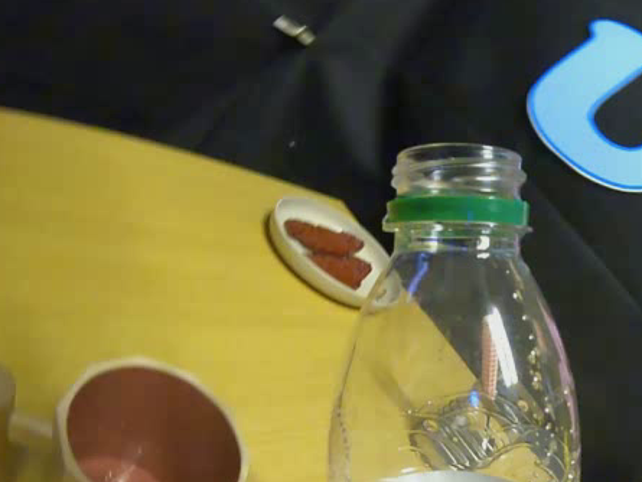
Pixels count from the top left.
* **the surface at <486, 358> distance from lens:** 8cm.
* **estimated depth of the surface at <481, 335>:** 9cm.
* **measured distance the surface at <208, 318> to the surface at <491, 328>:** 37cm.
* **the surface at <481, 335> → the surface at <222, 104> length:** 103cm.
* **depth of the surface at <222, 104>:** 101cm.
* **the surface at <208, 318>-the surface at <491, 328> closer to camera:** The surface at <491, 328>.
